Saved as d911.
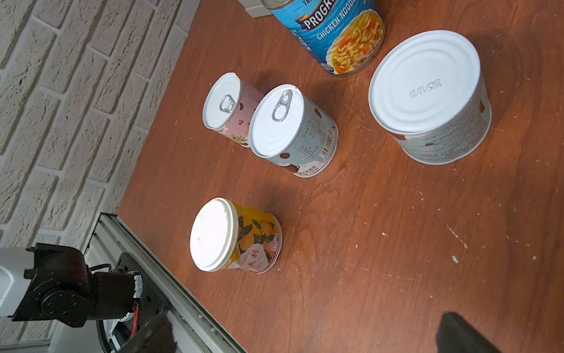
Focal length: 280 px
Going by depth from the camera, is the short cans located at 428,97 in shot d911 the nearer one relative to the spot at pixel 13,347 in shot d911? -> Yep
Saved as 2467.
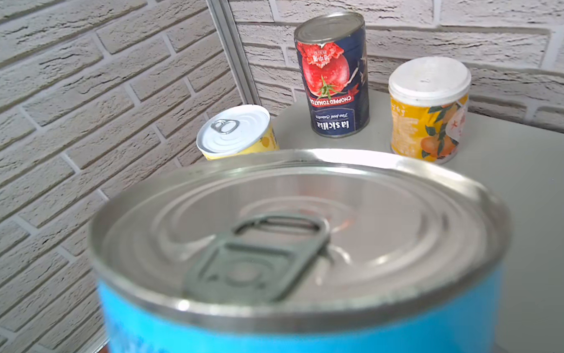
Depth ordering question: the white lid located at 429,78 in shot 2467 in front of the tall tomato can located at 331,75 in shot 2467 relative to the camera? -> Yep
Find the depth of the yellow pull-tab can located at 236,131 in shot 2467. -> Approximately 28 centimetres.
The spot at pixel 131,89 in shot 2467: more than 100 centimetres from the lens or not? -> Nope
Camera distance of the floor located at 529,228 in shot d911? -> The depth is 18 centimetres.
